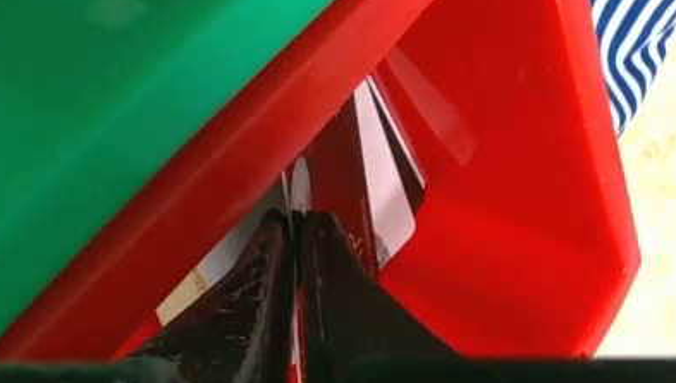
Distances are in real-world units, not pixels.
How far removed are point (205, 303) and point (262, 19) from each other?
37mm

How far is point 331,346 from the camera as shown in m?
0.082

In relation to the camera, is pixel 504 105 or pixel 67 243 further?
pixel 504 105

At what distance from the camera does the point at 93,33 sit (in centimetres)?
9.1

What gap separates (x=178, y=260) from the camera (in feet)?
0.287

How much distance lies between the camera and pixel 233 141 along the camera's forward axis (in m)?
0.085

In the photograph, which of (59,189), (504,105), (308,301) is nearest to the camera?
(59,189)

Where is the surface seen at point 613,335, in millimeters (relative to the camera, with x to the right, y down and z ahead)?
(141, 74, 393)

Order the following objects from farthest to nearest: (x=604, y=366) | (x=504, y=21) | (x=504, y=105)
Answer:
(x=504, y=105), (x=504, y=21), (x=604, y=366)

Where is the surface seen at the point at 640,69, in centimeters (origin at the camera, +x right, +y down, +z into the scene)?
(11.9, -4.8, 29.1)

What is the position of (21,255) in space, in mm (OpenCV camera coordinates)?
(-33, 7, 78)

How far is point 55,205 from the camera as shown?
0.078 m

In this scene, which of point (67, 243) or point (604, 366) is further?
point (67, 243)

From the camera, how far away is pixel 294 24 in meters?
0.088

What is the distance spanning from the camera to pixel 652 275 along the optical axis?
1.345ft

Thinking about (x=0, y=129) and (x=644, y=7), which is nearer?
(x=0, y=129)

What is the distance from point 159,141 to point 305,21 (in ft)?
0.075

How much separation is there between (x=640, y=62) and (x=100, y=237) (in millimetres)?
260

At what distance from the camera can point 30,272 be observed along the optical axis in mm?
79

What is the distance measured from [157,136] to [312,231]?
0.050 metres

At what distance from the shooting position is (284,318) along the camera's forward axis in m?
0.092
